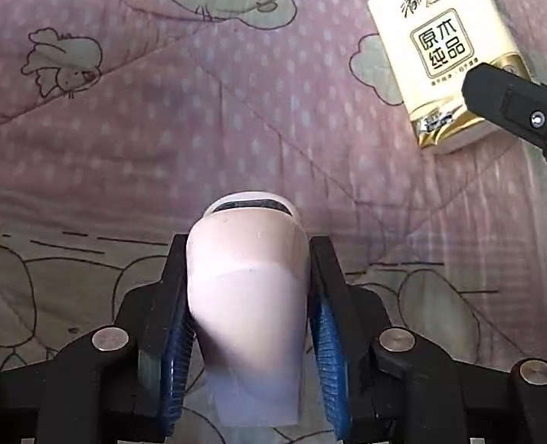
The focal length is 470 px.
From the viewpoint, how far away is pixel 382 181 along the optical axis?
189 millimetres

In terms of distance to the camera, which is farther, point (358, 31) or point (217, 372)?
point (358, 31)

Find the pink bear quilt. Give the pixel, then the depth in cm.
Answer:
(178, 95), 18.0 cm

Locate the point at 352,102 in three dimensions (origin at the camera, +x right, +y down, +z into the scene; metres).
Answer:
(0.034, -0.050, 0.197)

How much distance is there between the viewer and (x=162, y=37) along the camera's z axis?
18.7 cm

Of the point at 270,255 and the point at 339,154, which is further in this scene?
the point at 339,154

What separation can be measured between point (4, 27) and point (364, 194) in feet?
0.559

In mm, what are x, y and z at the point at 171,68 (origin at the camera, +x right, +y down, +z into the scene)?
(-42, -62, 182)

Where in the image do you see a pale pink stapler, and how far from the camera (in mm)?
(247, 347), 94 mm

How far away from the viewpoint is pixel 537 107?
0.422 ft

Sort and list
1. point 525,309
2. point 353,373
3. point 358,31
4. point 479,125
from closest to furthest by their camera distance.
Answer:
point 353,373 → point 479,125 → point 525,309 → point 358,31

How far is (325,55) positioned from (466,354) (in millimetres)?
143

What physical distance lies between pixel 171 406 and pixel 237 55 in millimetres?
153

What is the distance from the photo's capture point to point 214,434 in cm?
14.7

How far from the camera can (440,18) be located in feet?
0.552

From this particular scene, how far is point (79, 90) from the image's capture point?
6.74 inches

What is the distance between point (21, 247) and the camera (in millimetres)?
150

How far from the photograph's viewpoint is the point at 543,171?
0.692 feet

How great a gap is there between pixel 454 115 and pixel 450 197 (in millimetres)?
40
